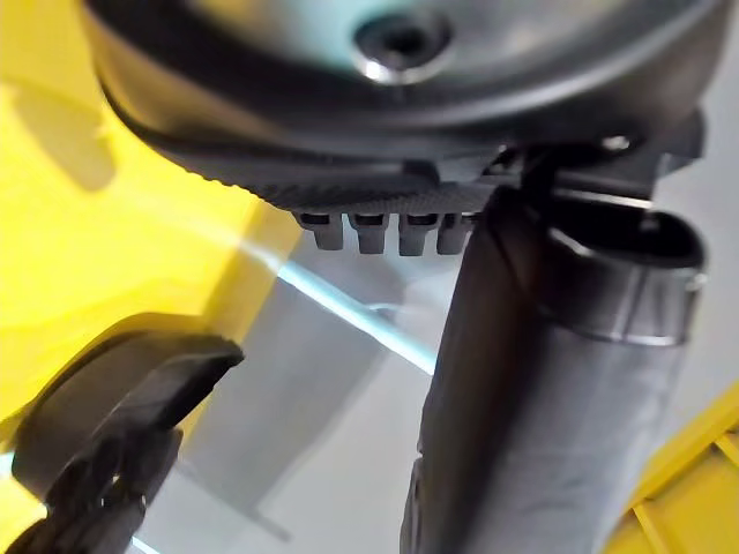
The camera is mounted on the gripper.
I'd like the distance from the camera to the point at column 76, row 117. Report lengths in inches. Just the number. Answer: 4.9
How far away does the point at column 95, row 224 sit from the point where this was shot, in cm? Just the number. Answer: 16.2
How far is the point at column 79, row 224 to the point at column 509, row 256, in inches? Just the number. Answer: 7.3
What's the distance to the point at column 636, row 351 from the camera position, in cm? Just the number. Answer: 4.3
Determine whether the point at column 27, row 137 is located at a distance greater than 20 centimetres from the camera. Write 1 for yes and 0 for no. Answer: 0
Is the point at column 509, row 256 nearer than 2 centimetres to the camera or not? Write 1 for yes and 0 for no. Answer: 0
